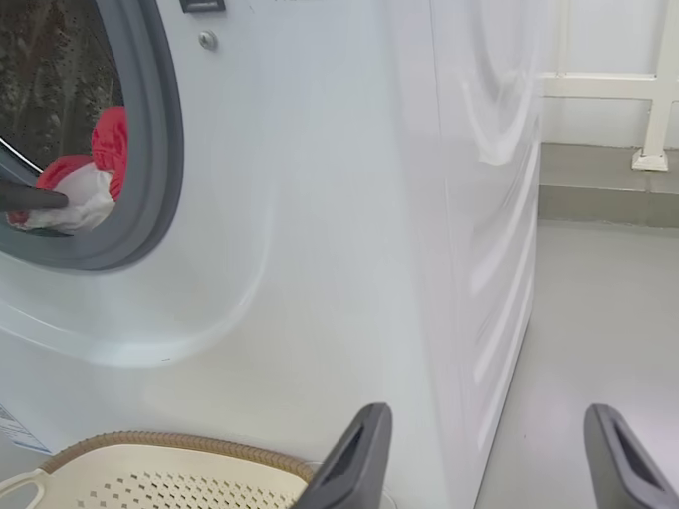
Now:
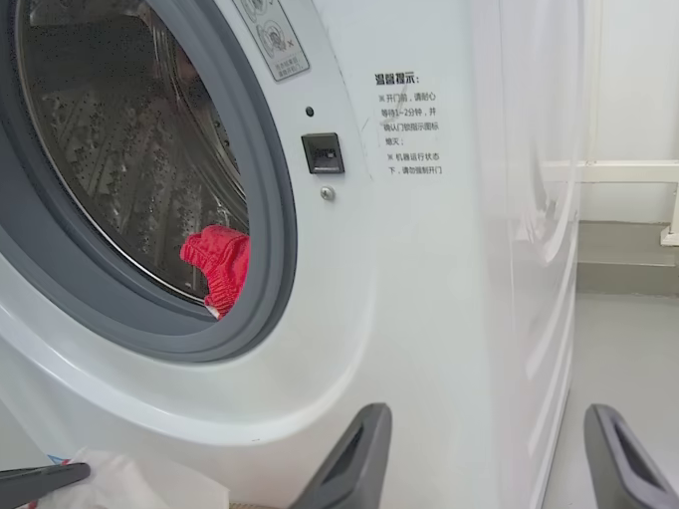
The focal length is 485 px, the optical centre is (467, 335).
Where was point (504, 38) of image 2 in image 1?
out of view
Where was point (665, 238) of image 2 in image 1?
[637, 162]
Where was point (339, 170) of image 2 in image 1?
[218, 7]
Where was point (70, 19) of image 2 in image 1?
out of view
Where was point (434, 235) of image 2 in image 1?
[338, 89]
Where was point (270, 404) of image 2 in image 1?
[178, 321]
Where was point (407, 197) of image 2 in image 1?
[299, 34]
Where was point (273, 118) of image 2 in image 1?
out of view
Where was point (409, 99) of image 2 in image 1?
out of view
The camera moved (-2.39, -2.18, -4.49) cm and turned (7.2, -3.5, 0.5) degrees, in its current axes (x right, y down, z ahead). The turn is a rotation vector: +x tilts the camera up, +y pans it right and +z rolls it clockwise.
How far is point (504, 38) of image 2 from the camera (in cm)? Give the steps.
In image 1: out of view, so can't triangulate
Depth by eye ≈ 23.4 cm
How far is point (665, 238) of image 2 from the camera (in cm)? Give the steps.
In image 1: (637, 162)
Lens distortion: small
Corrected for the turn = (637, 162) rotated by (-7.2, 3.5, -0.5) degrees = (663, 223)
Parallax in y = 223 - 238 = -15 px
Pixels from centre = 223 - 335 = -112 px
Depth = (focal length * move down - pixels from centre * move ahead) / parallax = (485 * (-2.18) - (-112) * (-4.49)) / (-15) = (-1057.3 - 502.88) / (-15) = -1560.18 / (-15) = 104.0 cm
